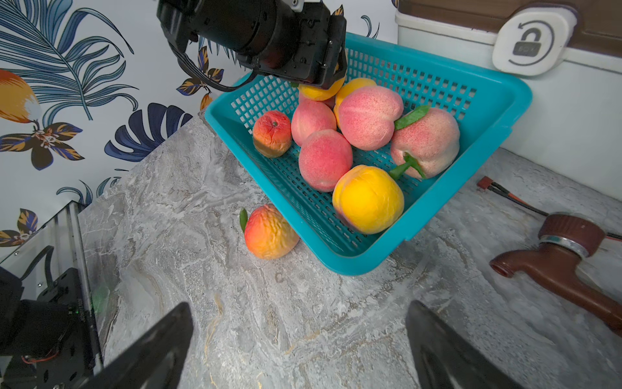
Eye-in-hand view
Estimate the camera's range to the basket at [504, 87]. (in millimetres)
220 mm

Check whether the distance from the camera to point [414, 30] is below 100 mm. Reply YES or NO.
NO

Estimate the extra distance from the camera to point [82, 150] compared with point [558, 20]. (in millimetres)
322 mm

What depth does the camera see the brown tap at [555, 259] at? (in millimetres)
203 mm

Assess if point [303, 375] is at a larger distance from the camera than point [45, 128]. Reply YES or NO.
NO

how about point [361, 182], is it farther than 320 mm from the camera
Reply YES or NO.
NO

